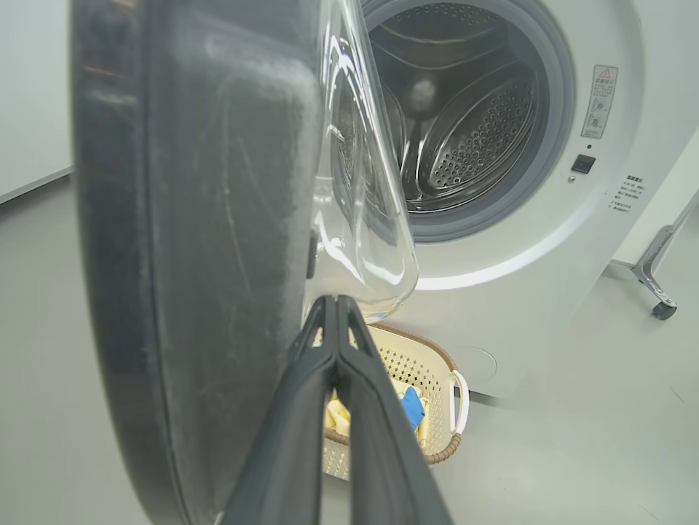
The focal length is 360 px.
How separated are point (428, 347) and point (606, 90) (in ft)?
1.41

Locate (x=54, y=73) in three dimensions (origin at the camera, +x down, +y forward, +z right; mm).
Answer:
(-513, 896, -799)

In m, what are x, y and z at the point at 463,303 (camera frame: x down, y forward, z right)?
(0.067, 0.586, 0.184)

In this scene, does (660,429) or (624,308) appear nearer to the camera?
(660,429)

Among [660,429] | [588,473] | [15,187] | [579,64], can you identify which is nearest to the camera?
[579,64]

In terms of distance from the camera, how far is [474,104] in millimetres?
725

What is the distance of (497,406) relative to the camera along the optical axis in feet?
2.35

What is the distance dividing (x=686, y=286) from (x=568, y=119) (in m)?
1.33

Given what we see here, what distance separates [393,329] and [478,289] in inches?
6.27

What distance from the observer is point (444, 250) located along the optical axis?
561 millimetres

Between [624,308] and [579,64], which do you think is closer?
[579,64]

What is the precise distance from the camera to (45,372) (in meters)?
0.58

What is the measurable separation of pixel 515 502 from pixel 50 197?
137.6cm

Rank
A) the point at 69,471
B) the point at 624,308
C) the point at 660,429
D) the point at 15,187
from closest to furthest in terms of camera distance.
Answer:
the point at 69,471 → the point at 660,429 → the point at 15,187 → the point at 624,308

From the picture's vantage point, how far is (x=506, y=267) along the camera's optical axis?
1.787 ft

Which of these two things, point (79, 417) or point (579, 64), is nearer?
point (579, 64)

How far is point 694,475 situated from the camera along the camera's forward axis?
0.67 m

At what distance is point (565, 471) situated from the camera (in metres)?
0.63

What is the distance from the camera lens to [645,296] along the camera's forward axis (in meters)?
1.20

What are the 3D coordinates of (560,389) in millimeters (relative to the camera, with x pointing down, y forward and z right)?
(273, 787, 455)

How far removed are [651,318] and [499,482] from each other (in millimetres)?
854

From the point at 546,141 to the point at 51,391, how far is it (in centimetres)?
83.0

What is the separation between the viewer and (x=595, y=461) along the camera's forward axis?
2.148 feet
